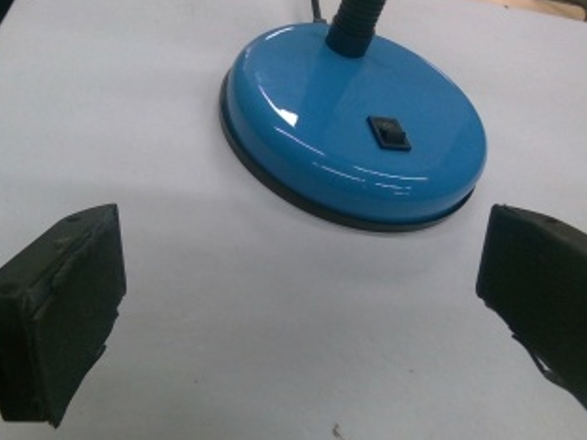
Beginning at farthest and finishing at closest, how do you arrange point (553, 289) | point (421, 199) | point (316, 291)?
point (421, 199) > point (316, 291) > point (553, 289)

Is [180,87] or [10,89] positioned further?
[180,87]

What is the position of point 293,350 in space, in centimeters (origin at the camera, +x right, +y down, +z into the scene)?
(0.0, 4.5, 14.2)

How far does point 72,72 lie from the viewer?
197 millimetres

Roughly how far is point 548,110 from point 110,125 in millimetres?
296

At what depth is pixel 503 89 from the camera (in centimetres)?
30.8

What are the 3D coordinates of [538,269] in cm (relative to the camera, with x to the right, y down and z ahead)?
(4.9, 1.0, 8.7)

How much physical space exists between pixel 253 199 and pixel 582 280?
0.124m

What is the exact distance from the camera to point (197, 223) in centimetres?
16.3

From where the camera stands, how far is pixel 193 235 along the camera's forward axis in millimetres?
159

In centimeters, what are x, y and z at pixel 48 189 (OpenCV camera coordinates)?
(-9.6, -1.2, 15.2)

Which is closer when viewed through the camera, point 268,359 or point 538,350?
point 538,350

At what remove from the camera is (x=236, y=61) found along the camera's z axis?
204mm

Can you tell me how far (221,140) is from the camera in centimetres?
19.6

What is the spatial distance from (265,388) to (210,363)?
0.019 meters

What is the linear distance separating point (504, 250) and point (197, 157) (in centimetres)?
13.3

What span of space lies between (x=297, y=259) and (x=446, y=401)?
2.84 inches

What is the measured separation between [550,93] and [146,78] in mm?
295

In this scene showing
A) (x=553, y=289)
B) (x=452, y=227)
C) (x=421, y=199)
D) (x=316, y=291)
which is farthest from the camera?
(x=452, y=227)

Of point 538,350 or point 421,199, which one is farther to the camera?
point 421,199

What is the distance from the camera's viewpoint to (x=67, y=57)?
204 mm

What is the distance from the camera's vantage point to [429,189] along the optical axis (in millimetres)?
184

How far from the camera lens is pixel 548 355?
0.084 meters
